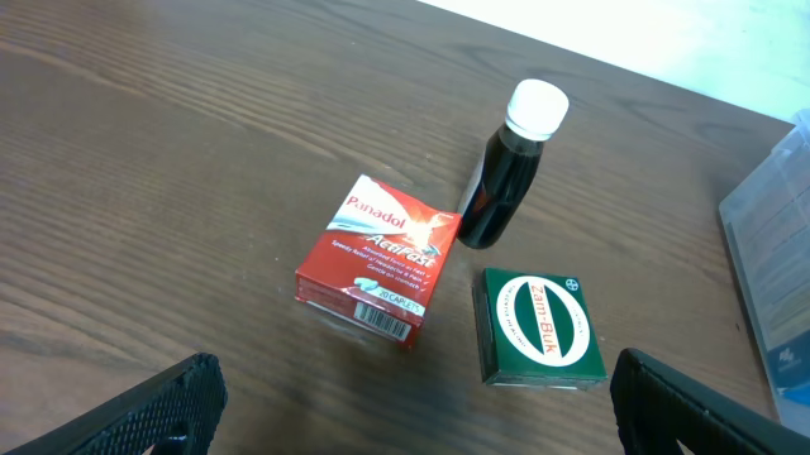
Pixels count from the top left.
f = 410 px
Tell me the sideways offset of the white cap relative to the end effector. Reply in plain English. 70mm to the right, approximately.
Give the up/down error between the gripper's forward axis and the white cap, measured in the wrist camera view. Reply in plain English. Looks like 36mm up.
In this picture, the green Zam-Buk box seen at (538, 348) is left of the gripper or right? Reply in plain English. right
Relative to the TCP, is the red box seen at (370, 271) off to the right? Nope
The dark bottle on the left side of the tool? Nope
After a 200mm push forward along its pointing axis, is the end effector still shy of the red box seen at (370, 271)? Nope
